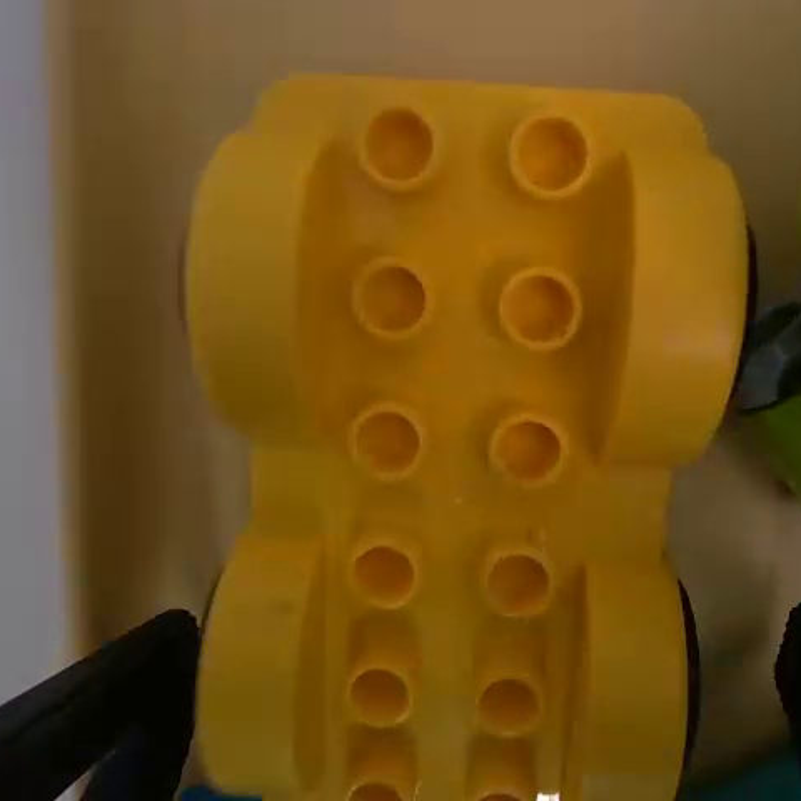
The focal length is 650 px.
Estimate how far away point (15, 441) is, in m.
0.107
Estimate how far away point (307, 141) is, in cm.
6.3
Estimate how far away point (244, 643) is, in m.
0.068
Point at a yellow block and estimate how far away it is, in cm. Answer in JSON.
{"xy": [466, 292], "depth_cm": 6.8}
